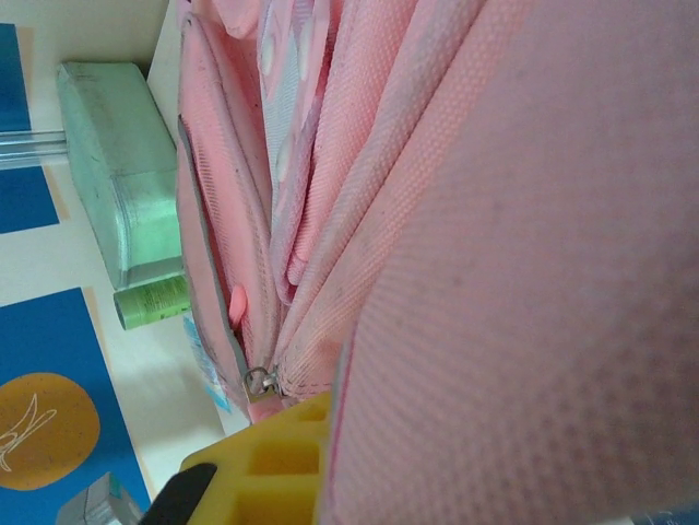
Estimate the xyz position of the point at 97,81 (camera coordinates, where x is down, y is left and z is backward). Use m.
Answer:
(-0.225, 0.311, -0.529)

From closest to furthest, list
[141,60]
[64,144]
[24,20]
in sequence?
[24,20] → [141,60] → [64,144]

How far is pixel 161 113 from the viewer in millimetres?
546

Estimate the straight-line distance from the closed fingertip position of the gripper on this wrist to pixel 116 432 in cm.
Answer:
72.5

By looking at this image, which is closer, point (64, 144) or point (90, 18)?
point (90, 18)

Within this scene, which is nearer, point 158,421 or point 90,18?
point 90,18

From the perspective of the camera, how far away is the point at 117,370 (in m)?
0.692

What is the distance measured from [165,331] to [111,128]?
1.208 feet

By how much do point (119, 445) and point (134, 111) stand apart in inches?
19.98

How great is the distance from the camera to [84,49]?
0.527 metres

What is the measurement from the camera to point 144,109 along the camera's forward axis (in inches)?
21.00

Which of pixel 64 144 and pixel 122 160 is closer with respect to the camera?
pixel 122 160

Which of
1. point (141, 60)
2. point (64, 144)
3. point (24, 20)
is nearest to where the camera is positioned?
point (24, 20)

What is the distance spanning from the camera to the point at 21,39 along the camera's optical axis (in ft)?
1.584

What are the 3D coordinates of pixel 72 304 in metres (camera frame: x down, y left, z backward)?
(0.067, 0.437, -0.677)

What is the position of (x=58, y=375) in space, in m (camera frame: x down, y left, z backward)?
(0.172, 0.441, -0.648)

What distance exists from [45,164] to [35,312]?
241 millimetres

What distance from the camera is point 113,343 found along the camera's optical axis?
695 millimetres

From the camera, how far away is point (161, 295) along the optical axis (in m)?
0.542

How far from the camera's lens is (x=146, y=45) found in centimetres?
55.5

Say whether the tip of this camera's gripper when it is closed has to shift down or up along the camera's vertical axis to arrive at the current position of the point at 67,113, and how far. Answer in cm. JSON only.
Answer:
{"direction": "up", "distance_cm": 23.3}

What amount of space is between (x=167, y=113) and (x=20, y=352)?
1.393ft

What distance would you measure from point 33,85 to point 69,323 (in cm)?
34.7

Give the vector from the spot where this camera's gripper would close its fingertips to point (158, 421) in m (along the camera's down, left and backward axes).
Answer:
(0.230, 0.315, -0.615)

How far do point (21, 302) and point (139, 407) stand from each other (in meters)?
0.240

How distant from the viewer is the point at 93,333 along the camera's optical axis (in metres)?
0.684
